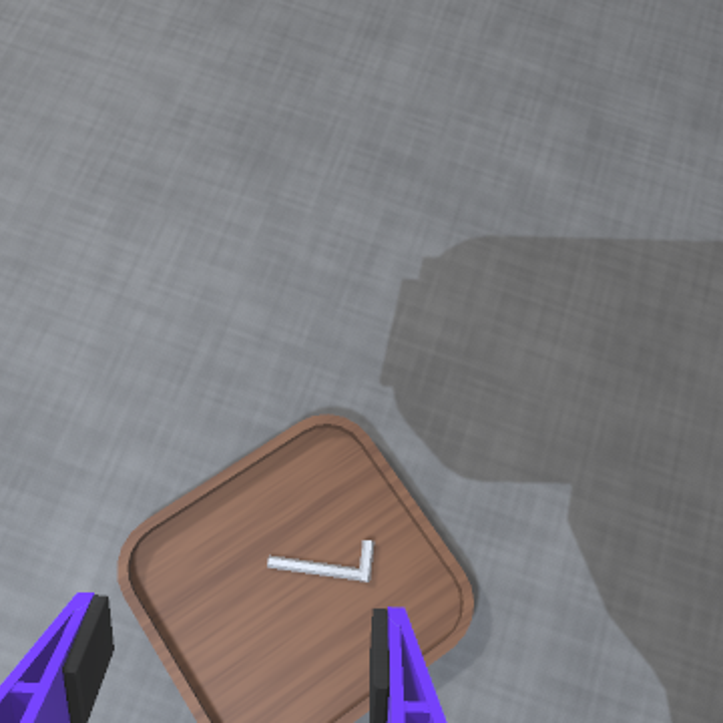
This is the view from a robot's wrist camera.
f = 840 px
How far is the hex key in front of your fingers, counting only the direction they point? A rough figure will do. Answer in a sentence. Only counting the approach direction, the hex key is forward of the fingertip plane by 17 cm.
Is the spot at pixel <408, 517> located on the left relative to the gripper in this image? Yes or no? no
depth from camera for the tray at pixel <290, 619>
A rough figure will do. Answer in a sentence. From where the picture was taken, the tray is about 34 cm away.
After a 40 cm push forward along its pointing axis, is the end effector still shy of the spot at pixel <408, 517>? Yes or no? no
